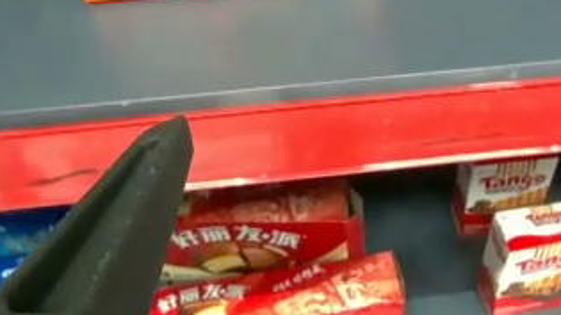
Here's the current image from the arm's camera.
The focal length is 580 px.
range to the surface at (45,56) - 344 millimeters
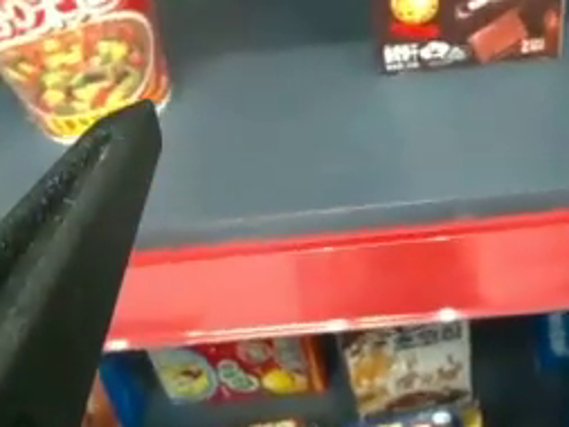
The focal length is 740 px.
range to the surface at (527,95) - 327 millimeters
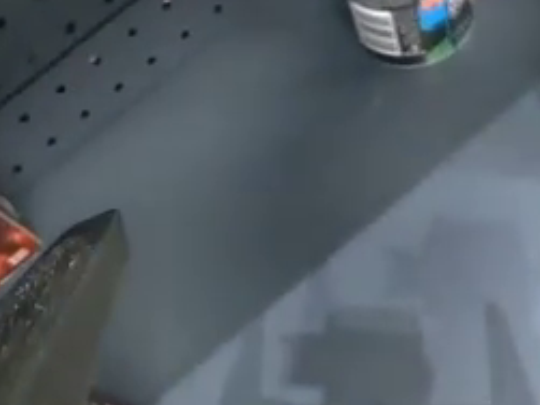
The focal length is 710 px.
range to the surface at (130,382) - 351 millimeters
